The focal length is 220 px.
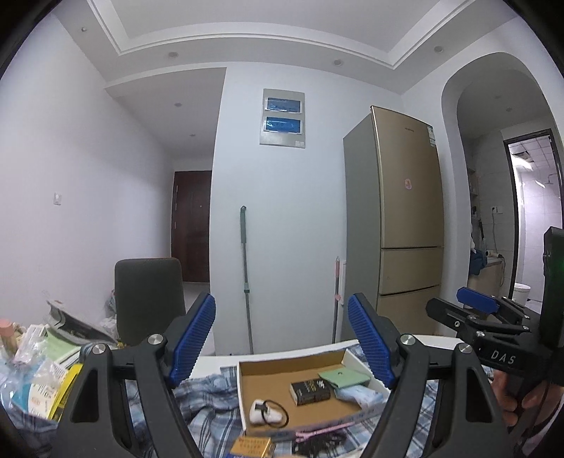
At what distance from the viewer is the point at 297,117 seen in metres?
1.449

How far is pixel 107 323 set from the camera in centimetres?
146.0

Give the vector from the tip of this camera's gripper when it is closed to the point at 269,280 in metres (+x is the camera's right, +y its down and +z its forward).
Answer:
(-0.084, 0.254, 1.318)

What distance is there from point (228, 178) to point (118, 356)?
1.435 meters

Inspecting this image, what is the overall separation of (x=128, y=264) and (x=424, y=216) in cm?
156.1

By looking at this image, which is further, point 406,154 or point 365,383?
point 406,154

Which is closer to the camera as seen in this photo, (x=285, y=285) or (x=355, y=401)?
(x=355, y=401)

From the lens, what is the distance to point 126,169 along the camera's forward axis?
203.7cm

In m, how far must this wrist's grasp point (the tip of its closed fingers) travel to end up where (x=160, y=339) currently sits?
0.076

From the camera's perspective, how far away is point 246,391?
32.6 cm

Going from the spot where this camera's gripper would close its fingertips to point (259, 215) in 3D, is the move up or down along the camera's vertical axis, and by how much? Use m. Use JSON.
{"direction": "up", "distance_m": 0.186}

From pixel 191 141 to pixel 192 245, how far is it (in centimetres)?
188.1

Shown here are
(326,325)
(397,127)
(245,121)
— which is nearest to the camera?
(397,127)

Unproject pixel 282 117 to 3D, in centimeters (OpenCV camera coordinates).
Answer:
(0.4, -89.2, 143.2)

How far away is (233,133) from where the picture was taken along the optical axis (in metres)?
1.391

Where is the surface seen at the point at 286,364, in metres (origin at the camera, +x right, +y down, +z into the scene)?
(0.009, 0.262, 0.394)

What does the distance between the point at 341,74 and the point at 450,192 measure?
138.5 cm

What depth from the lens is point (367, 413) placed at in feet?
0.778

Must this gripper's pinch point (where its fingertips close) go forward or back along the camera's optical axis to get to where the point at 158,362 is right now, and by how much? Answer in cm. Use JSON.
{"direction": "back", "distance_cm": 6.4}

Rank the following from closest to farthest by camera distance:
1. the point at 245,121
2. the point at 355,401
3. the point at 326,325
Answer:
the point at 355,401, the point at 245,121, the point at 326,325

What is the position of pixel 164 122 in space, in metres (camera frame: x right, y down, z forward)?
(-1.584, -1.552, 2.309)

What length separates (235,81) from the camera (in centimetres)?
137.1

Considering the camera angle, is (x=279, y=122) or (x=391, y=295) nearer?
(x=391, y=295)

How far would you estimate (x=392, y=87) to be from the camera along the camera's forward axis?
1.538 meters

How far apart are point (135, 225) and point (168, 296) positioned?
2.103m

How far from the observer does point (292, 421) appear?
25.3 centimetres

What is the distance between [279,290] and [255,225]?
0.468 metres
